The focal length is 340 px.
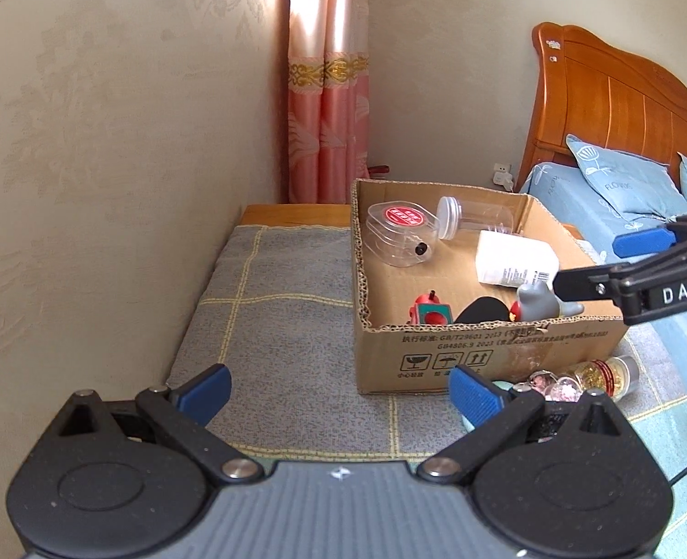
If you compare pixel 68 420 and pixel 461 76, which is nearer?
pixel 68 420

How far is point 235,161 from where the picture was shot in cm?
44.6

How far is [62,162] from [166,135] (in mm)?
129

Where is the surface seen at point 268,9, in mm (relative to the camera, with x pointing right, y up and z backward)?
(-138, 505, -480)

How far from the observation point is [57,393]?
0.426ft

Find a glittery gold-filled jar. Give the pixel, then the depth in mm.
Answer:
[612, 370], 222 mm

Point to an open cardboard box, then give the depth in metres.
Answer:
(481, 336), 0.218 metres

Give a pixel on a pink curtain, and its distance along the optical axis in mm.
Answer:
(330, 116), 664 mm

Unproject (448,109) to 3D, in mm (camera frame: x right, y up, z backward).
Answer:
(436, 703, -1244)

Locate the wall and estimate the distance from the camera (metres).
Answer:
(115, 162), 0.182 metres

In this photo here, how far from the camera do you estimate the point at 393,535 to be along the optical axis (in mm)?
42

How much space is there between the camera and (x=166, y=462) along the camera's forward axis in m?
0.056

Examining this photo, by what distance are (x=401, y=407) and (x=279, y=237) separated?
26.1 centimetres

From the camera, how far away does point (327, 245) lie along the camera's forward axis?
0.412 metres

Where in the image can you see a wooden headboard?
[619, 98]

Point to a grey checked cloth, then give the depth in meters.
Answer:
(288, 309), 0.326 meters

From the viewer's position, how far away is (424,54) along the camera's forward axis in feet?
3.624

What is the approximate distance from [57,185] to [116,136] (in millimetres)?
66

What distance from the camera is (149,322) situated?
244 mm

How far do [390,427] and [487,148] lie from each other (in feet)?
4.688

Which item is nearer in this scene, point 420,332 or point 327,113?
point 420,332

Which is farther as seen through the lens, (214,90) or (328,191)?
(328,191)

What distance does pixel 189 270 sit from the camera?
32.2 centimetres
